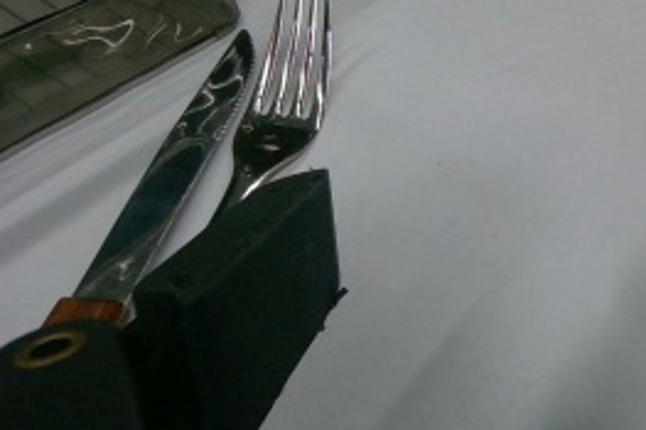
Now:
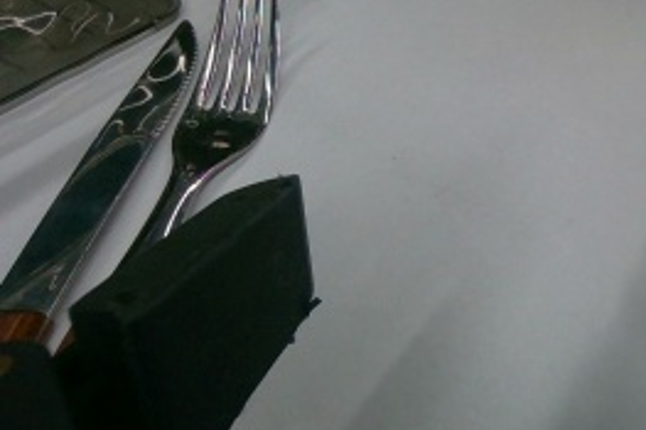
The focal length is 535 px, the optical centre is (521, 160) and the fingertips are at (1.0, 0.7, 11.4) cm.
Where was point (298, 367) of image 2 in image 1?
[348, 362]
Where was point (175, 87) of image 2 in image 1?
[233, 92]
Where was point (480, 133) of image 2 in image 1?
[519, 139]
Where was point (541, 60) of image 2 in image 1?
[579, 65]
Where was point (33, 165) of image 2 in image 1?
[109, 165]
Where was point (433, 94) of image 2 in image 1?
[475, 101]
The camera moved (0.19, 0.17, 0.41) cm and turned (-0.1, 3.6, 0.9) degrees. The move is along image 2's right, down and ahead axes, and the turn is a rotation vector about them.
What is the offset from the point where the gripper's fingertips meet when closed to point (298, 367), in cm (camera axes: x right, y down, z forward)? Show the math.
Same point in image 1: (348, 362)
Lens distortion: small, but the parallax is too slight for a reliable depth
Estimated depth ≈ 11.9 cm
Right of the camera = (x - centre x) · depth / focal length = (298 - 521) · 11.9 / 535 = -5.0 cm
Down from the camera = (y - centre y) · depth / focal length = (367 - 160) · 11.9 / 535 = 4.6 cm
Offset = (right, down, depth) - fingertips = (-5.0, 4.6, 11.9) - (1.0, 0.7, 11.4) = (-6.0, 3.9, 0.5) cm
Between the fingers? no
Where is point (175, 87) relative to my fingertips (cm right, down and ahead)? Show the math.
Same point in image 1: (233, 92)
Lens distortion: small, but the parallax is too slight for a reliable depth
Estimated depth ≈ 16.2 cm
Right of the camera = (x - centre x) · depth / focal length = (175 - 521) · 16.2 / 535 = -10.5 cm
Down from the camera = (y - centre y) · depth / focal length = (87 - 160) · 16.2 / 535 = -2.2 cm
Offset = (right, down, depth) - fingertips = (-10.5, -2.2, 16.2) - (1.0, 0.7, 11.4) = (-11.5, -2.9, 4.8) cm
Between the fingers? no
